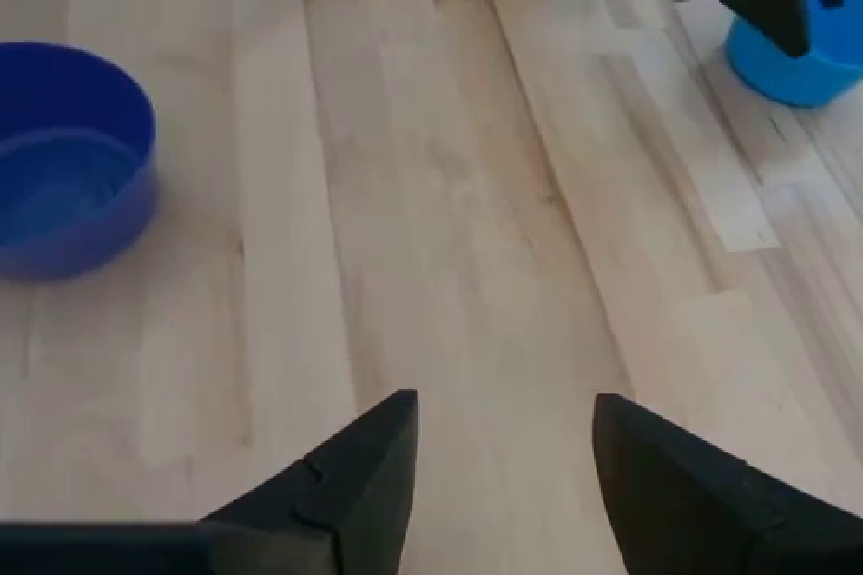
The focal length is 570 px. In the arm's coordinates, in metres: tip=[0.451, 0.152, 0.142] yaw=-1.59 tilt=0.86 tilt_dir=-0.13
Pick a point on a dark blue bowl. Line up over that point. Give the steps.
Dark blue bowl: at (26, 157)
Where the gripper would land: (438, 530)
Offset right in the image ≈ -0.232 m
Offset up in the image ≈ 0.186 m
Image right, in the arm's axes = (cos(yaw), sin(yaw)) = (cos(-1.59), sin(-1.59)) = (-0.019, -1.000)
Image up, in the arm's axes = (-sin(yaw), cos(yaw)) = (1.000, -0.019)
Move = offset right · image right + offset up · image up = -0.232 · (-0.019, -1.000) + 0.186 · (1.000, -0.019) = (0.190, 0.228) m
New position = tip + move = (0.451, 0.152) + (0.190, 0.228) = (0.641, 0.380) m
Length of the move = √(0.190² + 0.228²) = 0.297 m
Already lined up (within 0.02 m)? 0.297 ≥ 0.02, so no
